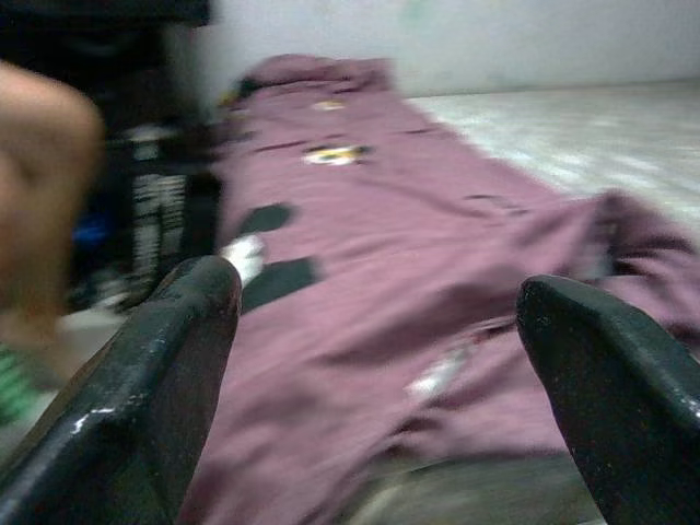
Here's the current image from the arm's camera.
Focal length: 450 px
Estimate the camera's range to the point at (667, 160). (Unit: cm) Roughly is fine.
81cm
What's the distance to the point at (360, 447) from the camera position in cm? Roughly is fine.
26cm
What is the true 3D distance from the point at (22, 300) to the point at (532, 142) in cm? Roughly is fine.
105cm
